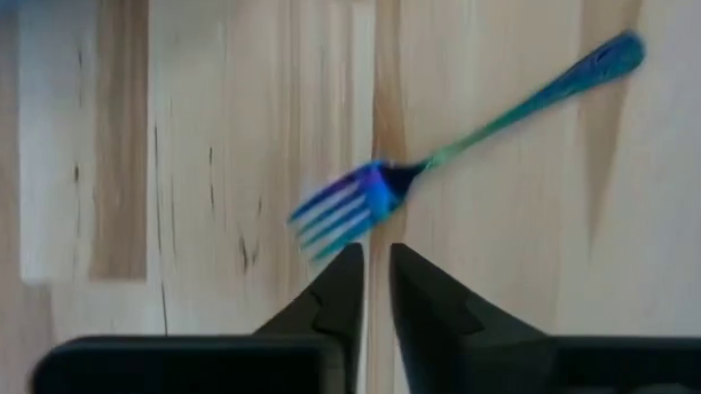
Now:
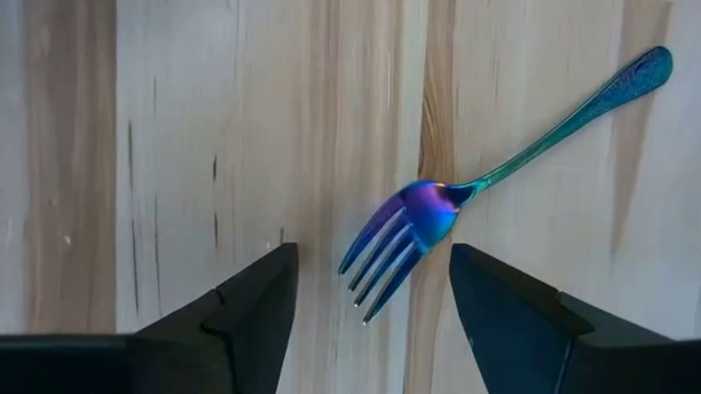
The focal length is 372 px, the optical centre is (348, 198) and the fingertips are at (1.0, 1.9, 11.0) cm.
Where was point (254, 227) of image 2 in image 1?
[239, 198]
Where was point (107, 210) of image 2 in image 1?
[141, 184]
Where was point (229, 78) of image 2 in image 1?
[220, 91]
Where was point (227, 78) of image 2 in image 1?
[218, 91]
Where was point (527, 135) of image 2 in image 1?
[478, 119]
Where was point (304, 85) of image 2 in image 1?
[273, 87]
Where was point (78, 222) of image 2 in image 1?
[124, 193]
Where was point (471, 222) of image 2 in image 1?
[424, 195]
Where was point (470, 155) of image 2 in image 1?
[420, 138]
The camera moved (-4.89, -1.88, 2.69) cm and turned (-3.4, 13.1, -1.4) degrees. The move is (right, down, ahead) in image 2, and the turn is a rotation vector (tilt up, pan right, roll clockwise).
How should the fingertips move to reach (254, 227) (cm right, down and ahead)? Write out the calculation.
In image 1: (239, 198)
Lens distortion: small
Corrected for the turn = (239, 198) rotated by (3.4, -13.1, 1.4) degrees = (138, 171)
Parallax in x = 138 − 254 = -116 px
Pixels from centre = 138 − 348 = -210 px
Depth = (focal length × move right − pixels from centre × move ahead) / parallax = (372 × (-4.89) − (-210) × 2.69) / (-116) = (-1819.08 − (-564.9)) / (-116) = -1254.18 / (-116) = 10.8 cm
Right of the camera = (x − centre x) × depth / focal length = (254 − 348) × 10.8 / 372 = -2.7 cm
Down from the camera = (y − centre y) × depth / focal length = (227 − 198) × 10.8 / 372 = 0.8 cm
From the fingertips = (right, down, depth) − fingertips = (-2.7, 0.8, 10.8) − (1.0, 1.9, 11.0) = (-3.7, -1.1, -0.2) cm
Between the fingers? maybe
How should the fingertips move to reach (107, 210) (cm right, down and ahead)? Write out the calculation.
In image 1: (141, 184)
Lens distortion: small
Corrected for the turn = (141, 184) rotated by (3.4, -13.1, 1.4) degrees = (10, 150)
Parallax in x = 10 − 107 = -97 px
Pixels from centre = 10 − 348 = -338 px
Depth = (focal length × move right − pixels from centre × move ahead) / parallax = (372 × (-4.89) − (-338) × 2.69) / (-97) = (-1819.08 − (-909.22)) / (-97) = -909.86 / (-97) = 9.4 cm
Right of the camera = (x − centre x) × depth / focal length = (107 − 348) × 9.4 / 372 = -6.1 cm
Down from the camera = (y − centre y) × depth / focal length = (210 − 198) × 9.4 / 372 = 0.3 cm
From the fingertips = (right, down, depth) − fingertips = (-6.1, 0.3, 9.4) − (1.0, 1.9, 11.0) = (-7.1, -1.6, -1.6) cm
Between the fingers? no
